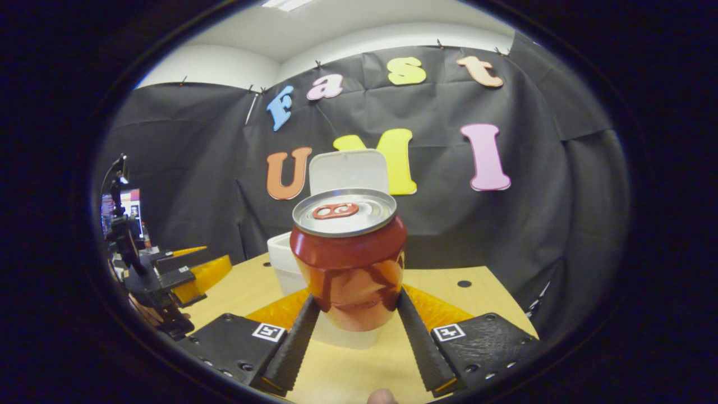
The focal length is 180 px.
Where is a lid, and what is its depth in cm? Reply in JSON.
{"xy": [345, 212], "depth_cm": 8.8}
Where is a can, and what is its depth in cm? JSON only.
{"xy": [348, 239], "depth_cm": 7.6}
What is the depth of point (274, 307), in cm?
9.3
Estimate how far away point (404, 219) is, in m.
0.681
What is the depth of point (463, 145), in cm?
56.4
